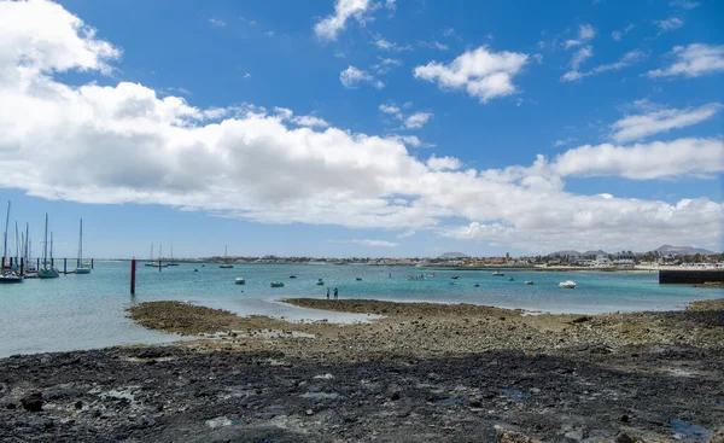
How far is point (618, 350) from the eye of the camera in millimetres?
21094

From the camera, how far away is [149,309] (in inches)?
1644

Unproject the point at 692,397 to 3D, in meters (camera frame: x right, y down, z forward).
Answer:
(9.43, 5.03, 13.23)

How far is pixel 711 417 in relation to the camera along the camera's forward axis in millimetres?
11625

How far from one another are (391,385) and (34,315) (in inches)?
1447

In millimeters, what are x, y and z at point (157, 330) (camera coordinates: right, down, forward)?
(-13561, 7200, 30703)

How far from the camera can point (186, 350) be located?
21.8 meters

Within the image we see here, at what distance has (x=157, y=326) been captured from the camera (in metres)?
31.8

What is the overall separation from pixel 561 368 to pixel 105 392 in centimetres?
1548

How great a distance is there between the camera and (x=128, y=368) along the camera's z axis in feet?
56.6

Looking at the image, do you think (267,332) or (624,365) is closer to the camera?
(624,365)

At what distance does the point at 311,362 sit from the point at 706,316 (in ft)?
99.3

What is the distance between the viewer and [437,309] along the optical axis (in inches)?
1831

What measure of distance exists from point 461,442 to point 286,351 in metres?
12.9

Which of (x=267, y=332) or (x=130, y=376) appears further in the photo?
(x=267, y=332)

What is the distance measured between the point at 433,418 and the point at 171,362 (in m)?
11.4

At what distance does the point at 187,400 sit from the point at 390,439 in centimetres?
635

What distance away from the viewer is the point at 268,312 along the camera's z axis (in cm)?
4384

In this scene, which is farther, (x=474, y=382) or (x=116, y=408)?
(x=474, y=382)

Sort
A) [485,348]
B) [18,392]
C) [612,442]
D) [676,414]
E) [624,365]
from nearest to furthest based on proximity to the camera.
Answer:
[612,442] < [676,414] < [18,392] < [624,365] < [485,348]

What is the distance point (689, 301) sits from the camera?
193ft

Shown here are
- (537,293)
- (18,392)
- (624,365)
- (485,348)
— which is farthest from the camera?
(537,293)

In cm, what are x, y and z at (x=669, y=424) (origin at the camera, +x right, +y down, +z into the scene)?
(745, 492, 1123)
